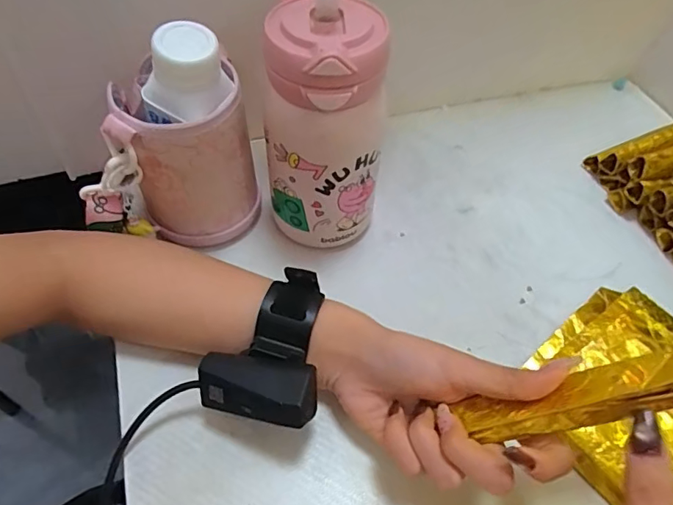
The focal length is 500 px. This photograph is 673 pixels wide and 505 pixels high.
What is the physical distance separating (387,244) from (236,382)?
18.7cm

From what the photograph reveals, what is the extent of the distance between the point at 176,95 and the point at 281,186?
9.7cm

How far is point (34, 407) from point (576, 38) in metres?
1.307

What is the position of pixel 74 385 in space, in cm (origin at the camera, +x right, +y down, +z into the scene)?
(-63.7, 32.3, 119.2)

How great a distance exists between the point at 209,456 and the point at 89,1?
0.953 feet

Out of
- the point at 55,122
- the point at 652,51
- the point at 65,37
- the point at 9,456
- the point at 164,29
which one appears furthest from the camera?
the point at 9,456

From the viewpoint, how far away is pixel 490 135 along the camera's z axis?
0.502m

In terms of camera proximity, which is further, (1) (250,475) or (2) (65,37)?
(2) (65,37)

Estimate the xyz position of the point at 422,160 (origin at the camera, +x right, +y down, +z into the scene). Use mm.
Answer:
(80, -86, 471)

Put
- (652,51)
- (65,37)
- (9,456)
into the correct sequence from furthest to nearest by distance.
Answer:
(9,456), (652,51), (65,37)

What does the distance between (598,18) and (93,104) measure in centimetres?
50.6

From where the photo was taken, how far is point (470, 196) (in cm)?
45.2

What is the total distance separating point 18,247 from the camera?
0.316 m

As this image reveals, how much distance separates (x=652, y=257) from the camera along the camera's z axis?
0.418 metres

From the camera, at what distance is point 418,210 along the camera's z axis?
438 mm

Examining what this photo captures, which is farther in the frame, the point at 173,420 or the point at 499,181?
the point at 499,181

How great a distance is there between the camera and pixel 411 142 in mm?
485

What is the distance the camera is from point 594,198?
18.06 inches

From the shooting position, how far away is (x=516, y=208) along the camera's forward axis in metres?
0.444

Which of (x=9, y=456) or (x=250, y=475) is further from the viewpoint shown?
(x=9, y=456)

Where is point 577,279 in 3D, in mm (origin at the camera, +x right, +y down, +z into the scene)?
(191, 22, 402)

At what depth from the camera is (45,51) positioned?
350 mm

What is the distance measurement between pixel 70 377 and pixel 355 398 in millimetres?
1122
